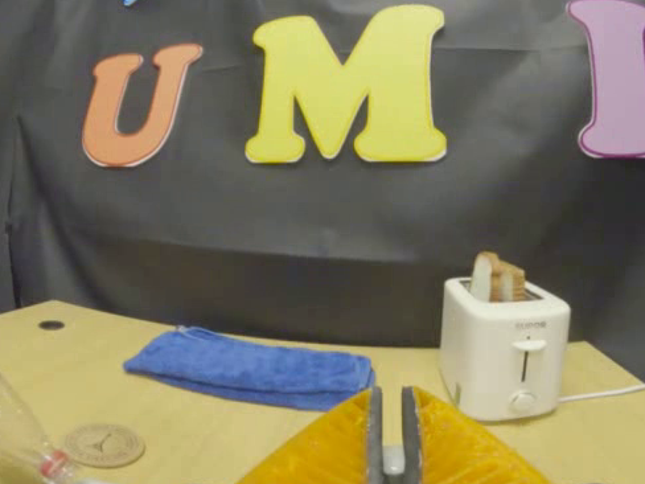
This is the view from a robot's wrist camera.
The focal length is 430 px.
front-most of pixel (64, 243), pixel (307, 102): pixel (307, 102)
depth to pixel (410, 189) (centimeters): 64
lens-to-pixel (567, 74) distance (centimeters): 51
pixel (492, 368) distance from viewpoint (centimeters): 41
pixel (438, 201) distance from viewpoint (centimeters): 63
